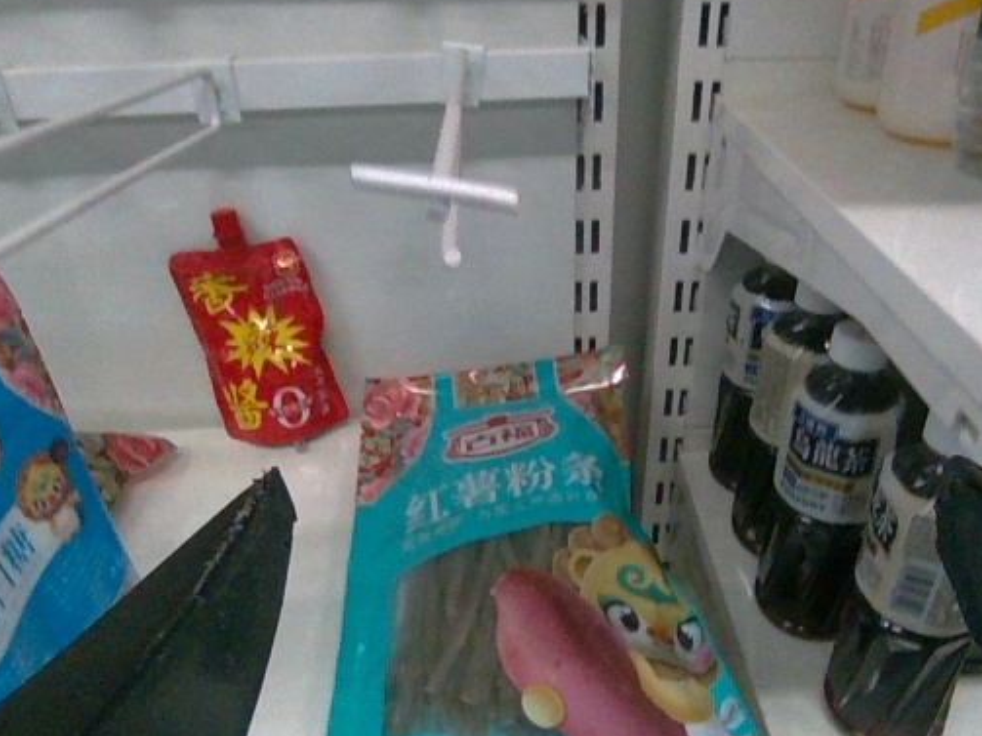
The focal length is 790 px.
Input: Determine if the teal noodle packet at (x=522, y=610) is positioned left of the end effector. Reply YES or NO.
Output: YES.
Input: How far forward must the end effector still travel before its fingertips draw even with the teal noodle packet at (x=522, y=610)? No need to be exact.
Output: 8 in.
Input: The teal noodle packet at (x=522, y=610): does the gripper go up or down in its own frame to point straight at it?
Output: Down.
